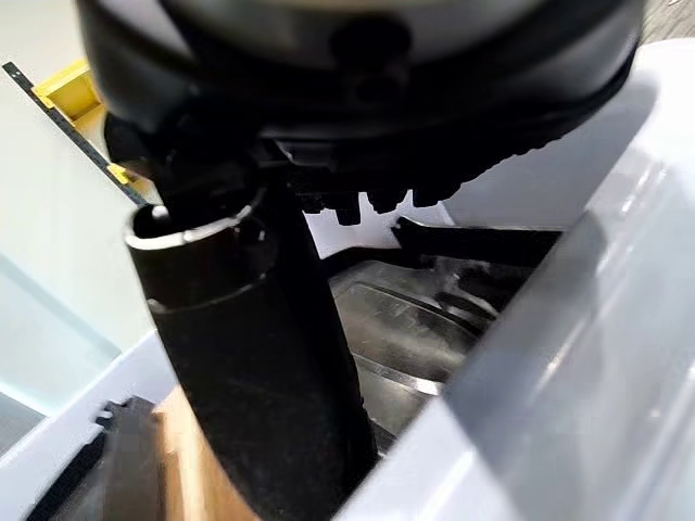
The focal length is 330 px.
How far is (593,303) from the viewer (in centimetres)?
7.5

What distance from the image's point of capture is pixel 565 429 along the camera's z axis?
0.223 feet

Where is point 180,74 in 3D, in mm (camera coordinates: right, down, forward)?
(-23, -27, 45)

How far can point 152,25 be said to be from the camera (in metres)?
0.04

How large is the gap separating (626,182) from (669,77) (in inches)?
1.89

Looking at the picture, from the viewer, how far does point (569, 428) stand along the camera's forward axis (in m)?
0.07

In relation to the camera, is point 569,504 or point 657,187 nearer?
point 569,504

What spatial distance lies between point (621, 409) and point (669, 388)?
0.01 metres

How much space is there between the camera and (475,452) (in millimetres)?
64

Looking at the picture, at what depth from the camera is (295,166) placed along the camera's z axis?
6.1cm

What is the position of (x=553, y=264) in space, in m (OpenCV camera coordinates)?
(0.053, -0.002, 0.085)

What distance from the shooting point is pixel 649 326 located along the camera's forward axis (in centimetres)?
6.8

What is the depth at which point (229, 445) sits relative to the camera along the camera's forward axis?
63 mm

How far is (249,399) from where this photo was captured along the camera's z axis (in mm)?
61

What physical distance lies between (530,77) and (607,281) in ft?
0.18

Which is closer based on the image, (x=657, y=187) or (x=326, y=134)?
(x=326, y=134)

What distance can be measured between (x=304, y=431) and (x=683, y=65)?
0.16m

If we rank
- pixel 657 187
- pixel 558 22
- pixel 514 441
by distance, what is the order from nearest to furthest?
1. pixel 558 22
2. pixel 514 441
3. pixel 657 187

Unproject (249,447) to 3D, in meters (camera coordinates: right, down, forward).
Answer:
(-0.019, 0.034, 0.064)

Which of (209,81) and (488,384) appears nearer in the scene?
(209,81)

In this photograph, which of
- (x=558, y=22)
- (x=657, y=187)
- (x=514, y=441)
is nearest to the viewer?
(x=558, y=22)

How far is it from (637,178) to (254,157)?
10.4cm

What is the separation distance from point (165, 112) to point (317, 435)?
0.06 metres
